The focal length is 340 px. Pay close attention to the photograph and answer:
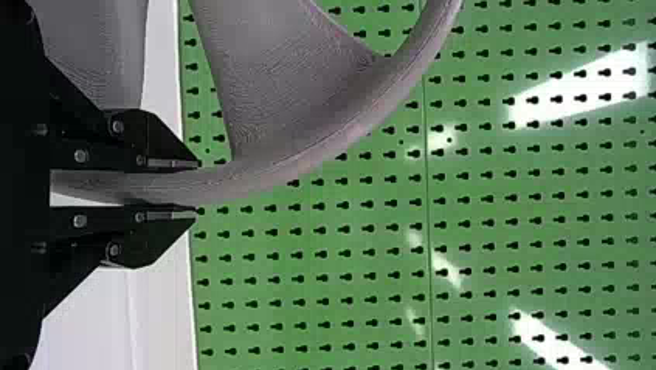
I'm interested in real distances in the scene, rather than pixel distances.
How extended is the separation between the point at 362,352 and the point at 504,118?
1.862 ft

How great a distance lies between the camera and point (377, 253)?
0.69 metres

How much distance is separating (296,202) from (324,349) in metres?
0.32

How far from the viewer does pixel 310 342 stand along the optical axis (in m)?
0.69

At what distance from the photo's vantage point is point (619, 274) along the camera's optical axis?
0.68 meters

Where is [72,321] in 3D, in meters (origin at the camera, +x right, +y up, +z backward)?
(-0.298, -0.159, -0.386)

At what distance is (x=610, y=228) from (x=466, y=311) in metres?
0.35

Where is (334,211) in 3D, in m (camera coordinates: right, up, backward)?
(0.013, -0.054, -0.690)

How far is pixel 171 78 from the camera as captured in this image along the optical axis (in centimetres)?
67.8

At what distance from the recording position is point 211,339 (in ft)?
2.28

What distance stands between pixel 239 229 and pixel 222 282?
0.12 meters

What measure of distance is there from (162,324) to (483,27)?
32.92 inches

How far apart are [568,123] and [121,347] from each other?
890 mm

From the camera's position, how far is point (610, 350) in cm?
68.3

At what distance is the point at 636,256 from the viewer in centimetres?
68.1

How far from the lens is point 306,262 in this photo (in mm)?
692

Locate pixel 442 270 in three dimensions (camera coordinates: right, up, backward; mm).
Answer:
(238, -177, -689)

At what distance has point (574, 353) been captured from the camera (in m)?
0.69
